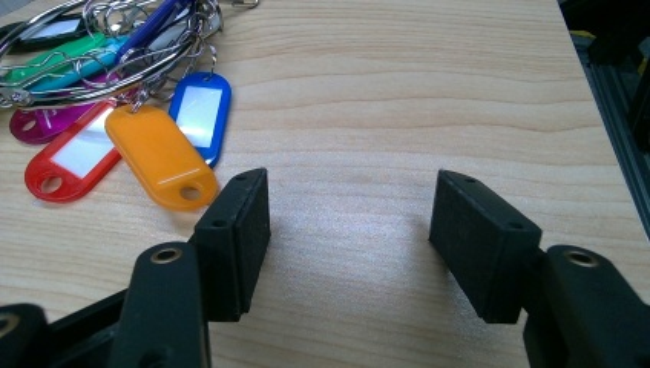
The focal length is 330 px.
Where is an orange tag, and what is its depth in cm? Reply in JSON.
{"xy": [175, 175], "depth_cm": 10.7}
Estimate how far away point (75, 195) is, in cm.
11.4
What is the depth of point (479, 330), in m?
0.097
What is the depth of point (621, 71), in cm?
111.4
